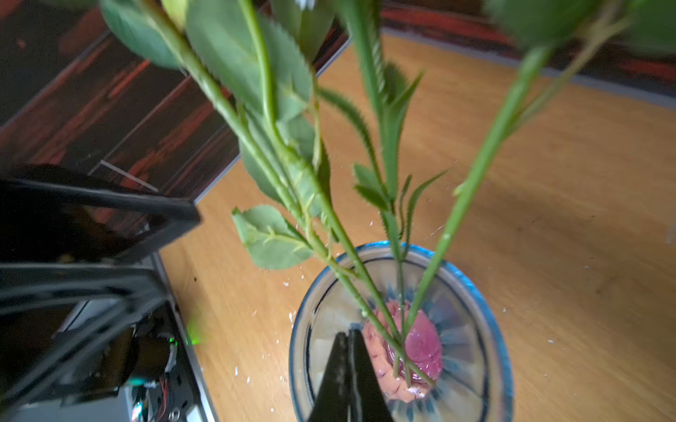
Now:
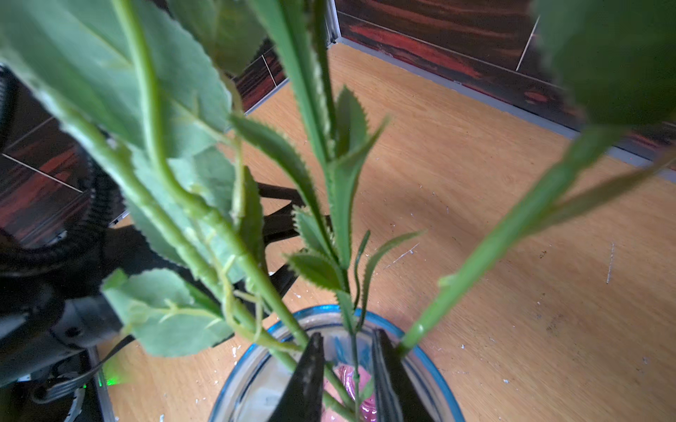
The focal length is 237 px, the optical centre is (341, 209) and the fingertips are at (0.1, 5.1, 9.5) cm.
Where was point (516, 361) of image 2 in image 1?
[562, 322]
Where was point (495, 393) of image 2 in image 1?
[541, 353]
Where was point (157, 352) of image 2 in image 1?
[261, 265]
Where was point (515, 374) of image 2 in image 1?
[560, 335]
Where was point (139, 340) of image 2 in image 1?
[250, 256]
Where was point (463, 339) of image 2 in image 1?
[505, 303]
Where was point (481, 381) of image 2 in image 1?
[525, 342]
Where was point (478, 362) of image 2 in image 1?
[520, 324]
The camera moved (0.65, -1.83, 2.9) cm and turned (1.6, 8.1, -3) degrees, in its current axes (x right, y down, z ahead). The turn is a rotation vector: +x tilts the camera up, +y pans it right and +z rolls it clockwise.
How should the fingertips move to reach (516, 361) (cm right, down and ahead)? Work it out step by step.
In image 1: (562, 322)
Lens distortion: small, but non-square pixels can throw off triangulation
Depth by eye ~ 25.4 cm
Right of the camera ~ 18.8 cm
Down from the camera ~ 15.3 cm
From the fingertips = (right, down, depth) - fingertips = (18.8, 15.3, 25.4) - (0.1, 5.1, 9.5) = (18.7, 10.2, 15.9) cm
Would the fingertips close on that exact spot? no
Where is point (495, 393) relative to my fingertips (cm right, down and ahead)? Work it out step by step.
In image 1: (541, 353)
Lens distortion: small, but non-square pixels can throw off triangulation
Depth by eye ~ 24.6 cm
Right of the camera ~ 16.0 cm
Down from the camera ~ 17.9 cm
From the fingertips = (right, down, depth) - fingertips = (16.0, 17.9, 24.6) - (0.1, 5.1, 9.5) = (15.9, 12.8, 15.1) cm
Would the fingertips close on that exact spot? no
